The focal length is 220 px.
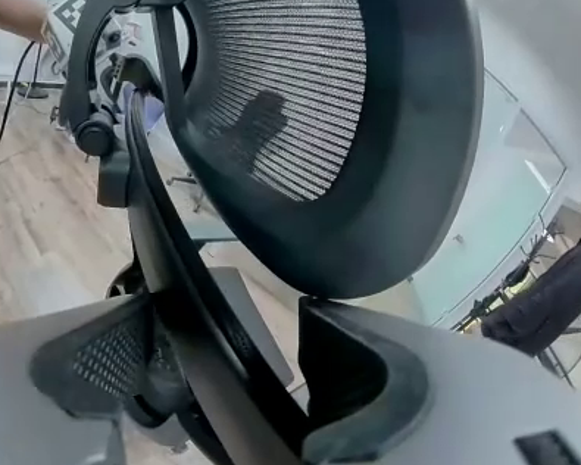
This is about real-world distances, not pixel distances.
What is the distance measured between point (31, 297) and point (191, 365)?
1.09 metres

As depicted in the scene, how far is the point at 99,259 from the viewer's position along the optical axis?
852 mm

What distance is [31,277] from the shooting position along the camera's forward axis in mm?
550

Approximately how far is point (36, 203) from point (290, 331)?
177.7 cm

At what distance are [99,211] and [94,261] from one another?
37.7cm

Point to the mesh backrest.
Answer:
(328, 71)

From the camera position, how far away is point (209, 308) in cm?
8.6

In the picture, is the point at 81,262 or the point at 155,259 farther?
the point at 81,262

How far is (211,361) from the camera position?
88 mm

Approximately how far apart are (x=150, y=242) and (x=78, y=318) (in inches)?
1.96

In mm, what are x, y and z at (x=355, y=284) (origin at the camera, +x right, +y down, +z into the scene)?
(32, 25, 112)

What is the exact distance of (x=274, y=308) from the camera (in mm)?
1580

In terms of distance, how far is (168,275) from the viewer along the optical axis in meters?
0.09

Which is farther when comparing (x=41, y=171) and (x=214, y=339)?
(x=41, y=171)

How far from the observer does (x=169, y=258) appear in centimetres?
9.1

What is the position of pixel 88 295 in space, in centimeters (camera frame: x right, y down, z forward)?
(-86.5, 32.3, 72.6)

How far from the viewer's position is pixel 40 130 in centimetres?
92.7
